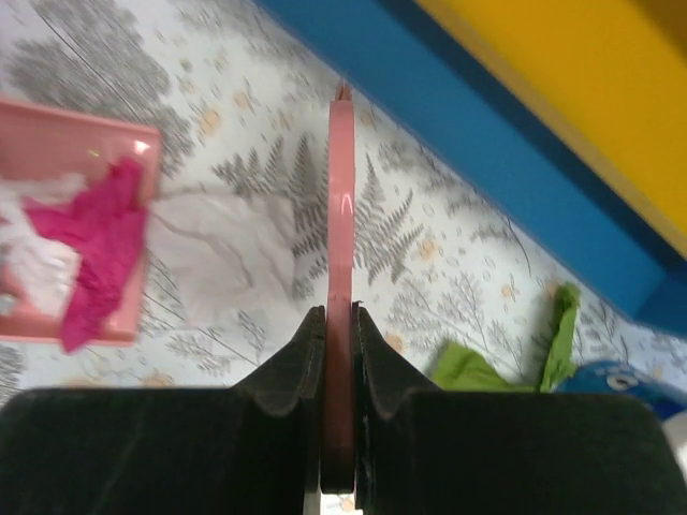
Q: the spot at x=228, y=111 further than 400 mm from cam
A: no
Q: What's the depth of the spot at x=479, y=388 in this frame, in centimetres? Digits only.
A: 33.0
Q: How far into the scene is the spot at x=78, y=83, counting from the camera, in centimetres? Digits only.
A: 27.1
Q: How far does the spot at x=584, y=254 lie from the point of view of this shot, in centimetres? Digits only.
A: 33.8
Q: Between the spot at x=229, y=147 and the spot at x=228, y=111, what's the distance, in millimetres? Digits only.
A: 25
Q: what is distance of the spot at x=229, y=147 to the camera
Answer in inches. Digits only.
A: 11.5
